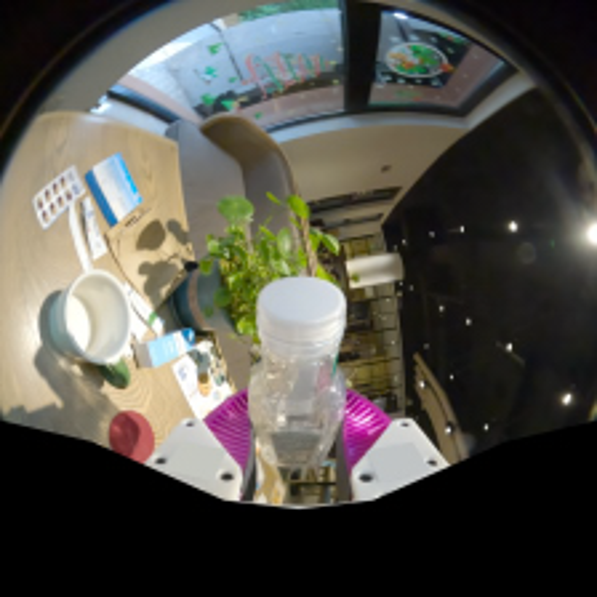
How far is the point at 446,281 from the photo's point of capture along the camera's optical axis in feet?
11.771

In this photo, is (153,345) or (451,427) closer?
(153,345)

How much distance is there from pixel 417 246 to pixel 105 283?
5144 mm

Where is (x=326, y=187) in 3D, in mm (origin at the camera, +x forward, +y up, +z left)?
(2737, 1404, -351)

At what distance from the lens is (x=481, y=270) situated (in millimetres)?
2567

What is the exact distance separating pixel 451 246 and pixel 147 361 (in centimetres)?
415.0

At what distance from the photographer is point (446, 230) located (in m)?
3.279

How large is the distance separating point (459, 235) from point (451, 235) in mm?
226

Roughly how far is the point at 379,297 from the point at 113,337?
6379mm

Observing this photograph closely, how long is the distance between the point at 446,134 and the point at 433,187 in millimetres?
2058

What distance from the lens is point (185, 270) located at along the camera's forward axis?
1.209 ft

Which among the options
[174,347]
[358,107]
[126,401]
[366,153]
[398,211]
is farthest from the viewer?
[398,211]

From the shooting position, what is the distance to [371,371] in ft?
20.875

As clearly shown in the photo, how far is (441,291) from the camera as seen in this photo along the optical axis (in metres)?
3.804

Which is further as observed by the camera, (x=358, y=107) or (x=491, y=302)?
(x=491, y=302)

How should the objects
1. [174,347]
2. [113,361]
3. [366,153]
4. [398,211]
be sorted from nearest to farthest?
[113,361], [174,347], [366,153], [398,211]

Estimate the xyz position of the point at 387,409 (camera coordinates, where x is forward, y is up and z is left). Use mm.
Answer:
(6207, -3418, -2728)

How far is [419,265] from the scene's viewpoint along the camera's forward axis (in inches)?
175.80

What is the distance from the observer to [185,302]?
1.223 feet

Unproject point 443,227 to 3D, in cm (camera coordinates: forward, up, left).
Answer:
(334.3, 121.3, -251.1)

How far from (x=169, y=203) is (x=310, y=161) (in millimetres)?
1789

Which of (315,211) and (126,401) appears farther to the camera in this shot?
(315,211)

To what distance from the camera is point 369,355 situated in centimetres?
632.5
